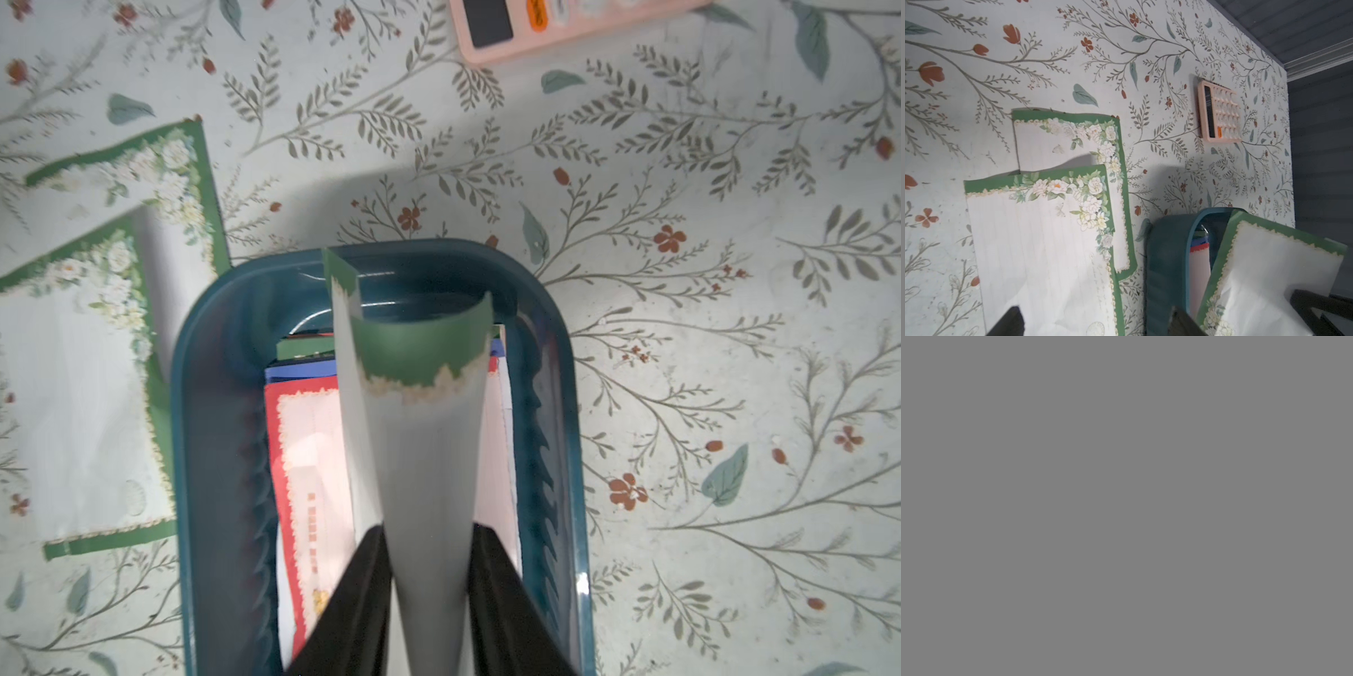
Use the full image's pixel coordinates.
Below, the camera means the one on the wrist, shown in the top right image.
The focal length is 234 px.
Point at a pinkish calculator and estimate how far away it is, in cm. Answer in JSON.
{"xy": [1217, 113], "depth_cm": 36.7}
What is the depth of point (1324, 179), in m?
0.62
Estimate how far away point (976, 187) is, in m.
0.18
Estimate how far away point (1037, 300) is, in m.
0.20
